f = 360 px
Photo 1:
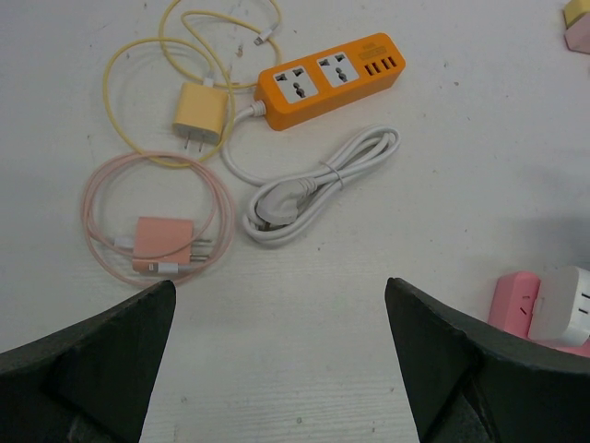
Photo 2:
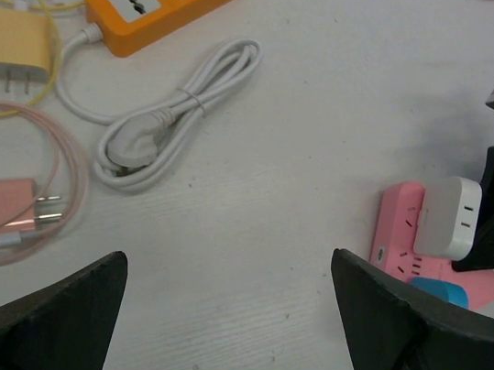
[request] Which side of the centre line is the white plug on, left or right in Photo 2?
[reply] Right.
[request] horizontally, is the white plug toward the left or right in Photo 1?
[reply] Right.
